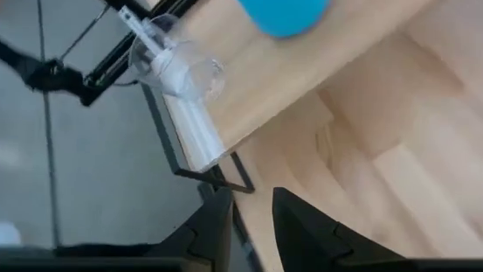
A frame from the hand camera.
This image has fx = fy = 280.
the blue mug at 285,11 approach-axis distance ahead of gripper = 7.4 inches.
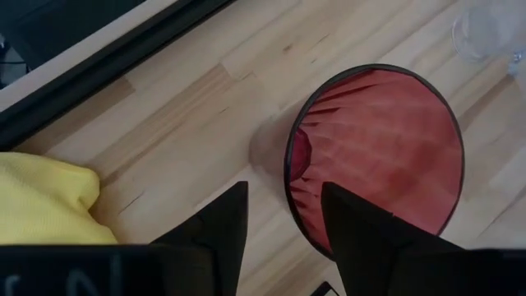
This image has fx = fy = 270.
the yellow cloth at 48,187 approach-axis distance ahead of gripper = 2.9 inches.
